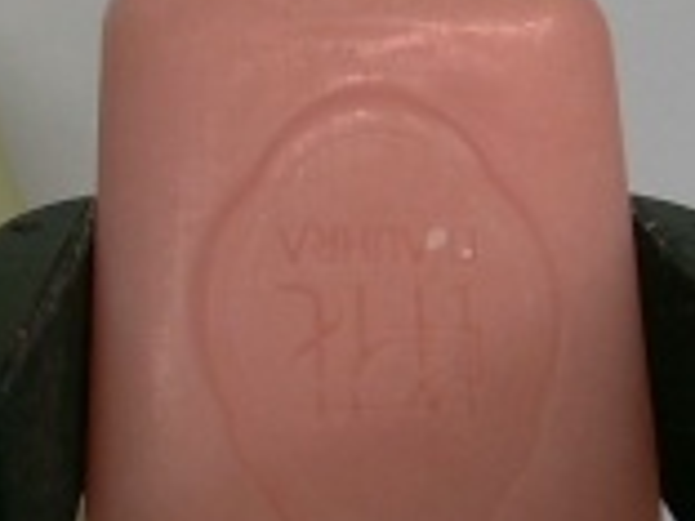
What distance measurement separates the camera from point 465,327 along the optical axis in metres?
0.09

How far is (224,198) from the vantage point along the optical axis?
0.09 meters

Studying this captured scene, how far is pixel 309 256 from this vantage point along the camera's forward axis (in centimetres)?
8.5

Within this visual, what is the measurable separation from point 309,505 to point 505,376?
0.79 inches

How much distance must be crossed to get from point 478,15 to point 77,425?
5.2cm

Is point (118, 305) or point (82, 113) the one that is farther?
point (82, 113)

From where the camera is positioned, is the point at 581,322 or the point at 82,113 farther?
the point at 82,113

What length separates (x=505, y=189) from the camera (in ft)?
0.29

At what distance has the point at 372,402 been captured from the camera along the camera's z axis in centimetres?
8.3

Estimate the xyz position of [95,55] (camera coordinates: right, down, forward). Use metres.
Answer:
(-0.056, -0.045, 0.208)

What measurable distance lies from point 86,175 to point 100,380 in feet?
0.39

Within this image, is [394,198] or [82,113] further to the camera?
[82,113]

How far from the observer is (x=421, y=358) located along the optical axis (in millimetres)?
85

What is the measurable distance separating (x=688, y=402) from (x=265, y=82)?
0.152ft

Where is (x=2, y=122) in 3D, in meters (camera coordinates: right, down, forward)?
(-0.073, -0.029, 0.198)

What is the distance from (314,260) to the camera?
0.278ft

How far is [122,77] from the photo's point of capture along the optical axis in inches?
3.46

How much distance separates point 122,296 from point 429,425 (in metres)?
0.03

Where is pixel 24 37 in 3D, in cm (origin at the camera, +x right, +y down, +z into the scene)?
(-7.2, -4.9, 20.7)

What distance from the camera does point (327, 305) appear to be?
8.4cm

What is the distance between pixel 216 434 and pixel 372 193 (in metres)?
0.03
